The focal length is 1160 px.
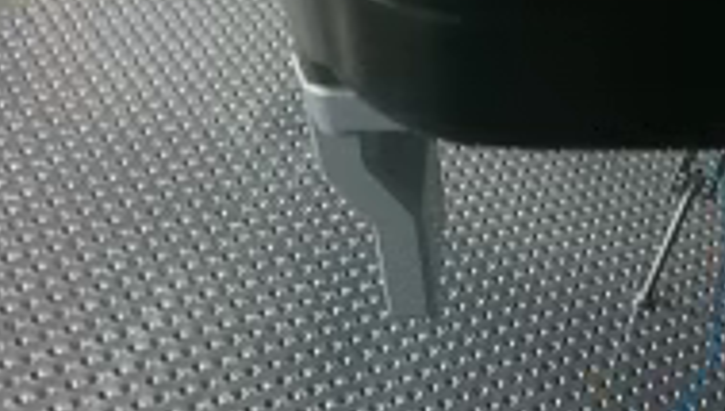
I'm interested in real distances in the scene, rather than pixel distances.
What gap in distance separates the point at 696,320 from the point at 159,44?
490mm

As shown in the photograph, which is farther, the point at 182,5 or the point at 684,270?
the point at 182,5

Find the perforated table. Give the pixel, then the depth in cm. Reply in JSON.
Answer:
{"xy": [13, 232], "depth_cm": 80.9}

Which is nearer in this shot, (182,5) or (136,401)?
(136,401)

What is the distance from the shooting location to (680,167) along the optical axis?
979 mm

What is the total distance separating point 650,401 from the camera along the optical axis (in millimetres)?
773

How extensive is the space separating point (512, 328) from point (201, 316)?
20.9 centimetres

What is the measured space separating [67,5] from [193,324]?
37.0 cm

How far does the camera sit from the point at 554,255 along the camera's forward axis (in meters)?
0.876

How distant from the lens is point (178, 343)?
754mm

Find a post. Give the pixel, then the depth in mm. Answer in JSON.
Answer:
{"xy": [665, 251], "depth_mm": 818}

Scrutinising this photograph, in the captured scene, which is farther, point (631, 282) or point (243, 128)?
point (243, 128)

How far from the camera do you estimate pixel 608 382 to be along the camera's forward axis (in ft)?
2.567

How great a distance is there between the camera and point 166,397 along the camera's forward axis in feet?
2.363

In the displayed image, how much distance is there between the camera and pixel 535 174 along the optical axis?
0.951 metres

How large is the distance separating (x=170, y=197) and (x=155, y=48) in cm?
18.4

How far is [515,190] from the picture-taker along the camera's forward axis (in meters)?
0.929

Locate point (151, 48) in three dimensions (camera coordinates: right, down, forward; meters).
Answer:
(-0.168, -0.127, 0.992)

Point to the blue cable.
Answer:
(692, 389)

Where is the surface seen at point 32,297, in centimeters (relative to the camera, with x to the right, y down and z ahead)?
(-20.2, 5.8, 76.7)
